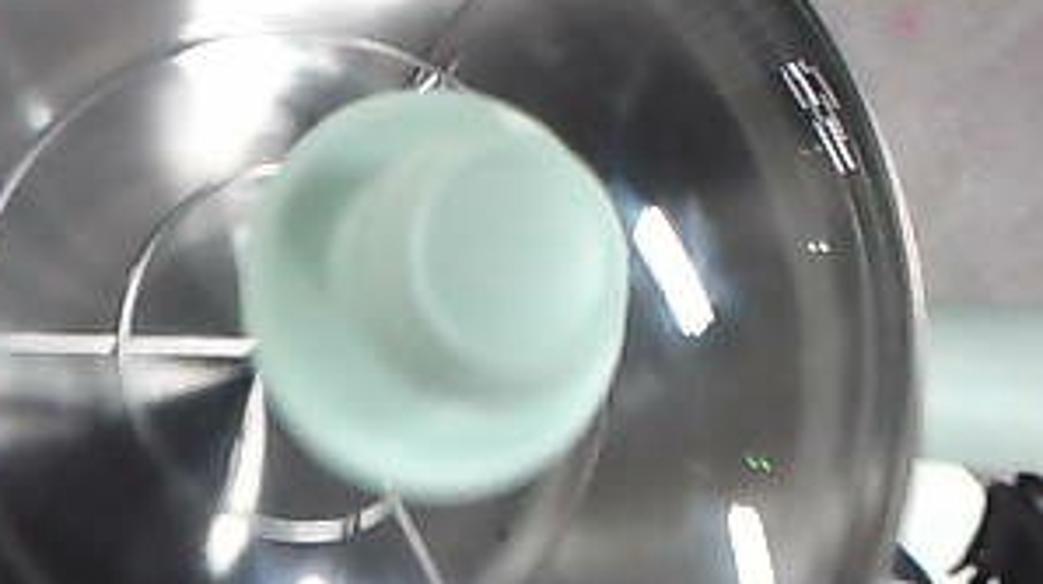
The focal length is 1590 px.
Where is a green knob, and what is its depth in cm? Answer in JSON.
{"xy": [432, 288], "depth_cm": 16.8}
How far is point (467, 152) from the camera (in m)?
0.174
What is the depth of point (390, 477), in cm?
18.5
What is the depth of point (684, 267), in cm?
23.8
